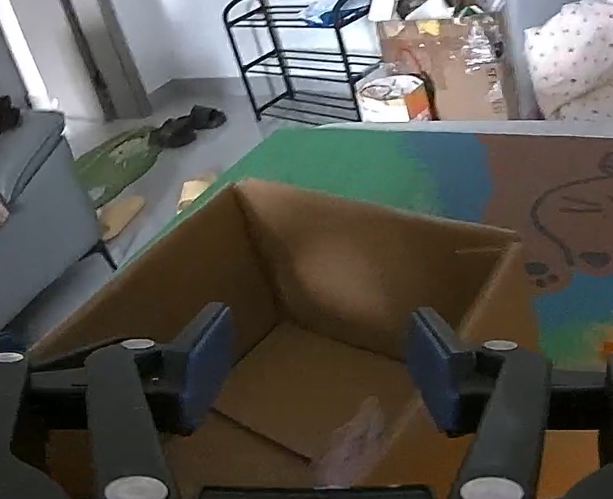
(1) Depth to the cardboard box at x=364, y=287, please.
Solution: 0.295m
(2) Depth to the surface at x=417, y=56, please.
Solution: 1.745m
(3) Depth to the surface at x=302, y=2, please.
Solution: 2.228m
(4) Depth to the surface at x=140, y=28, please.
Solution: 2.724m
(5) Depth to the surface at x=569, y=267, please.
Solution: 0.339m
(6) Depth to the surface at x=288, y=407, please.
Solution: 0.306m
